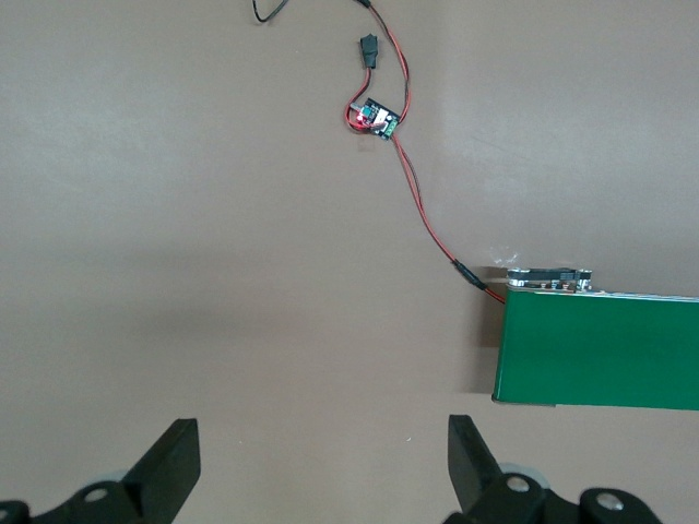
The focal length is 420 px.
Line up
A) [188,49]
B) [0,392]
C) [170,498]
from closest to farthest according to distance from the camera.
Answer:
[170,498] → [188,49] → [0,392]

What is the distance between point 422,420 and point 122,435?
0.444m

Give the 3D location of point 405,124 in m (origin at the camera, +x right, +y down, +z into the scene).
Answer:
(0.069, -0.187, 0.555)

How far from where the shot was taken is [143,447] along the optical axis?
625 mm

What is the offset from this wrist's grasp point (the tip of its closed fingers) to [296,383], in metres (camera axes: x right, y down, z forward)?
(-0.072, 0.108, 0.450)

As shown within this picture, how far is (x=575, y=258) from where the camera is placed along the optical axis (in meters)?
0.591

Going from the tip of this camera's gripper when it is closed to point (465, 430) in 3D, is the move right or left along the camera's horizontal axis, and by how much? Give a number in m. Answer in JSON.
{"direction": "right", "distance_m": 0.046}

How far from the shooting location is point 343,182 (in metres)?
0.567

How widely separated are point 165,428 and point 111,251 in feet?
0.882

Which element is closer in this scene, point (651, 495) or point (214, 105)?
point (214, 105)

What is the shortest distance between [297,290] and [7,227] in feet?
1.311

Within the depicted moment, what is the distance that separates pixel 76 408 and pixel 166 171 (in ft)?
1.220

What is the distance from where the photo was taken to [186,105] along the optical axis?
0.545 m

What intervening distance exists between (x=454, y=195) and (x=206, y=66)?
1.195 ft

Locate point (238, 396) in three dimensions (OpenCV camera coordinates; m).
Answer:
(-0.167, 0.190, 0.615)

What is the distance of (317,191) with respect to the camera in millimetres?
568

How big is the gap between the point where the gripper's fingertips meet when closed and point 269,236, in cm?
43.8

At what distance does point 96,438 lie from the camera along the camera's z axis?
0.621 metres

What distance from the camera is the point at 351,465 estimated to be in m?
0.639

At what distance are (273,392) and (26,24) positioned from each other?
0.572 metres

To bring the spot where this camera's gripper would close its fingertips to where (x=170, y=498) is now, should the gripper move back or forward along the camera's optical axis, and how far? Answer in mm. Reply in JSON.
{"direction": "back", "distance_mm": 37}

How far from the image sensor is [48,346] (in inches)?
23.43

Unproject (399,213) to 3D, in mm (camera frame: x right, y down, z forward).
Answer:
(63, -72, 575)

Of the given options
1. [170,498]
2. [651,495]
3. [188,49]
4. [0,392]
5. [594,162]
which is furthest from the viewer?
[651,495]

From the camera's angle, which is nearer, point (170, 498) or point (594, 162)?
point (170, 498)

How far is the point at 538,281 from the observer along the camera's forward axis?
53.8cm
